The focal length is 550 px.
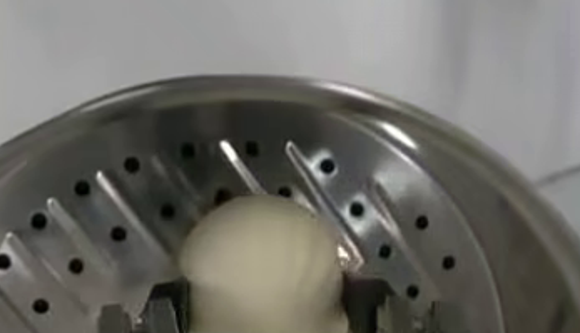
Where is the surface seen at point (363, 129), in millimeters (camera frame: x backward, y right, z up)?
(-247, 32, 16)

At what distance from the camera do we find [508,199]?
198 millimetres

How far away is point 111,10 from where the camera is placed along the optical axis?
354 millimetres

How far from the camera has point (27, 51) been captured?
0.345 meters

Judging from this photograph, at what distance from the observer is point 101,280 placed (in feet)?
0.761

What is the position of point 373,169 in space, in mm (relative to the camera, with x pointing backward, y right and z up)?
(-253, 37, -2)

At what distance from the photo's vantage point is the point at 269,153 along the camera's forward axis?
242 millimetres

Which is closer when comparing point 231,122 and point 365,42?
point 231,122

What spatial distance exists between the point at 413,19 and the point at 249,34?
0.398 feet

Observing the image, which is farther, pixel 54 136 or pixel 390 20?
pixel 390 20

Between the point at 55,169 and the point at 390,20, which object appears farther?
the point at 390,20

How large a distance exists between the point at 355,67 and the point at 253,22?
79 mm

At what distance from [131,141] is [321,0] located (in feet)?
0.695

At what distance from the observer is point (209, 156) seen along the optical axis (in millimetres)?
235

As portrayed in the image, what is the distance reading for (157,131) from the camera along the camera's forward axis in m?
0.228

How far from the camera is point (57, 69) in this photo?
351mm

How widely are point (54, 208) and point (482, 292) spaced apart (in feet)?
0.661

